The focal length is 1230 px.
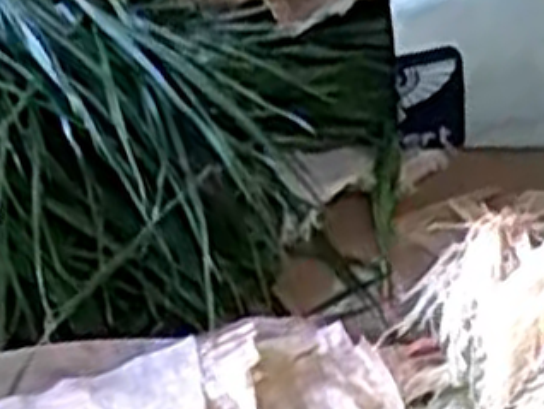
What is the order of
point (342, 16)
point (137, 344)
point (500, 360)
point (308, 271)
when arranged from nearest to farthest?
point (500, 360) → point (137, 344) → point (308, 271) → point (342, 16)

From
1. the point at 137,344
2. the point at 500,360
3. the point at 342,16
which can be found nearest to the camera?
the point at 500,360

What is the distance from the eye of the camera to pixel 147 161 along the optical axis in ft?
3.457

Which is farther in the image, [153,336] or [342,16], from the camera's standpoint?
[342,16]

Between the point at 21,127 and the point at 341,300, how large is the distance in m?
0.307

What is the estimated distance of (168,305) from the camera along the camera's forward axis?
1.029 m

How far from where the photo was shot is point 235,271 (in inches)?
43.35

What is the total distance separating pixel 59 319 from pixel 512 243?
36.2 centimetres

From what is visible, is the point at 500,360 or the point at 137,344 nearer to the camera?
the point at 500,360

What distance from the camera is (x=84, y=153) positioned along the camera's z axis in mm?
1039

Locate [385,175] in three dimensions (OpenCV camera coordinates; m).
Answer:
(0.117, -0.030, 1.263)

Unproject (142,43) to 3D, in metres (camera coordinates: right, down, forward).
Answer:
(-0.132, -0.166, 1.287)

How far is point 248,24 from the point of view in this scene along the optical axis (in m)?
1.302

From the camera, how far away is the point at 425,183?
1275 millimetres

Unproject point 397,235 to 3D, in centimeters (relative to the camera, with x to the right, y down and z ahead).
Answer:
(12.2, 3.0, 119.1)

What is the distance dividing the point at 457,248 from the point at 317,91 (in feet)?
1.281

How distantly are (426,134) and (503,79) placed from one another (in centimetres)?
9.9

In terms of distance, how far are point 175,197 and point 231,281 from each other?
0.298 feet

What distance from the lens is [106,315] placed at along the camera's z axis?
101.4 centimetres

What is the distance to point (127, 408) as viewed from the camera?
3.004 feet

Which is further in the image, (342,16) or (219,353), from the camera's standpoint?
(342,16)

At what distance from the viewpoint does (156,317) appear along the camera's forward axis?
1036 millimetres

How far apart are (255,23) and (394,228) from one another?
0.275 meters
